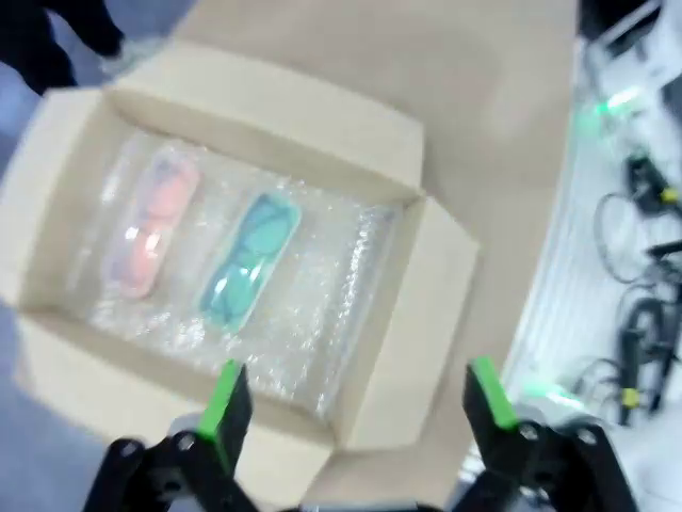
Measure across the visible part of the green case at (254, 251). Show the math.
Real span ≈ 15.4 cm
Edges: (215, 322), (284, 197)
Span in pixels = √((284 - 215)² + (322 - 197)²) = 143 px
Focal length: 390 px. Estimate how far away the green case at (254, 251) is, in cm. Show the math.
Depth = focal length · real span / span in pixels = 390 · 15.4 / 143 = 42.0 cm
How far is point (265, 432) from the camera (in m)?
0.320
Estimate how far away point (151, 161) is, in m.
0.416
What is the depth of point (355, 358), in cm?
37.9
